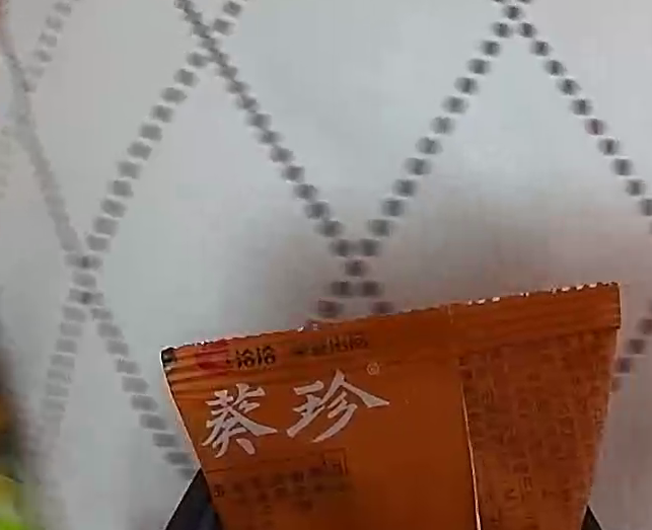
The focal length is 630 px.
Estimate how far from the lens the orange snack packet at (397, 525) is. Use cm. 8.0
Is the camera more than 10 cm away from the spot at (512, 369)? Yes or no? No.
At what distance from the camera does the spot at (501, 481) appear? Use cm. 7.6
